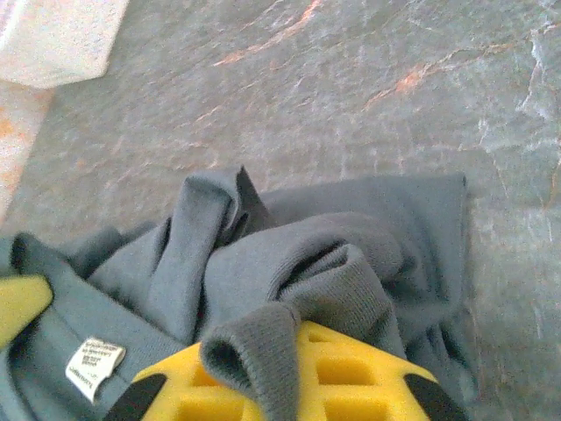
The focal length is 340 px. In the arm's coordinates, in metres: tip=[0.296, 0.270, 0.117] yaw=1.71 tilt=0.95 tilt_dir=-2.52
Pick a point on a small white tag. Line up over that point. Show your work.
Small white tag: pixel (96, 359)
Going straight down, the gripper lands at: (394, 334)
Offset right in the image ≈ -0.081 m
Offset up in the image ≈ -0.008 m
Image right, in the arm's axes = (cos(yaw), sin(yaw)) = (cos(1.71), sin(1.71)) = (-0.139, 0.990)
Image up, in the arm's axes = (-sin(yaw), cos(yaw)) = (-0.990, -0.139)
Move = offset right × image right + offset up × image up = -0.081 × (-0.139, 0.990) + (-0.008) × (-0.990, -0.139) = (0.019, -0.079) m
Goal = tip + move = (0.296, 0.270) + (0.019, -0.079) = (0.315, 0.191) m
Distance to move = √(0.019² + (-0.079)²) = 0.081 m
Lined up before moving (within 0.02 m)? 0.081 ≥ 0.02, so no
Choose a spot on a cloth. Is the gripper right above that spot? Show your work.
Cloth: pixel (359, 258)
Going straight down, the gripper lands at: (394, 334)
Offset right in the image ≈ 0.021 m, after correcting for the viewing angle (in raw pixels, the point is left of the landing spot)
Offset up in the image ≈ 0.020 m
Image right, in the arm's axes = (cos(yaw), sin(yaw)) = (cos(1.71), sin(1.71)) = (-0.139, 0.990)
Image up, in the arm's axes = (-sin(yaw), cos(yaw)) = (-0.990, -0.139)
Move = offset right × image right + offset up × image up = 0.021 × (-0.139, 0.990) + 0.020 × (-0.990, -0.139) = (-0.023, 0.018) m
Goal = tip + move = (0.296, 0.270) + (-0.023, 0.018) = (0.273, 0.288) m
Distance to move = √((-0.023)² + 0.018²) = 0.029 m
Lined up (within 0.02 m)? 0.029 ≥ 0.02, so no
